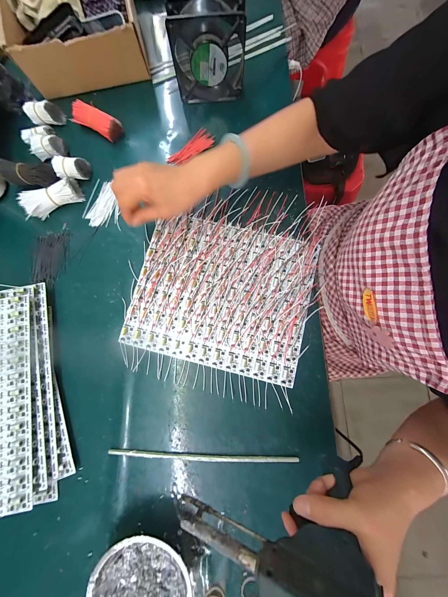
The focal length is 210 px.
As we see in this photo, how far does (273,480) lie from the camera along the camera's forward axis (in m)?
0.32

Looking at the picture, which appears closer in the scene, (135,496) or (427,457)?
(427,457)

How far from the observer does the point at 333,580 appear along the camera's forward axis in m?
0.17

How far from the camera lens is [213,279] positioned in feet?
1.20

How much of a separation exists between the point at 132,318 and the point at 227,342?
163mm

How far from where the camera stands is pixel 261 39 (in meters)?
0.44

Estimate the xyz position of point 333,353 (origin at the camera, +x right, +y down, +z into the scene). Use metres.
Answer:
(0.214, 0.108, 0.418)

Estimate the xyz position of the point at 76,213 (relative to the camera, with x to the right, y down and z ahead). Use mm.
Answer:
(-268, -154, 386)

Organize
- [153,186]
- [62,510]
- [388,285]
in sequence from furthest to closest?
[62,510], [153,186], [388,285]

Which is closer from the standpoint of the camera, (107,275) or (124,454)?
(124,454)

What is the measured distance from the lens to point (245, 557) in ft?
0.63

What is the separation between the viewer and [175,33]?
318 mm

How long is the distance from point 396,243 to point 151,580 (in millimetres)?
525

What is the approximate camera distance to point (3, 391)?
0.980 feet

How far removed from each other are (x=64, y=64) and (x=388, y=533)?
75.9 cm

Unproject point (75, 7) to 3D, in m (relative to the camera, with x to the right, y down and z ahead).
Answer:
(-0.265, -0.519, 0.380)

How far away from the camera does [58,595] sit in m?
0.29

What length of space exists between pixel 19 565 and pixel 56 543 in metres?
0.06

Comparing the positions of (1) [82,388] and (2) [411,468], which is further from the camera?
(1) [82,388]

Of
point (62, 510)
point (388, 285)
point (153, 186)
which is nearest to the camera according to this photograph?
point (388, 285)

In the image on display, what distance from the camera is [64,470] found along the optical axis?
1.003ft

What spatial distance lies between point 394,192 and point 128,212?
32.9 cm

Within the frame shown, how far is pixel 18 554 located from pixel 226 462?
316mm
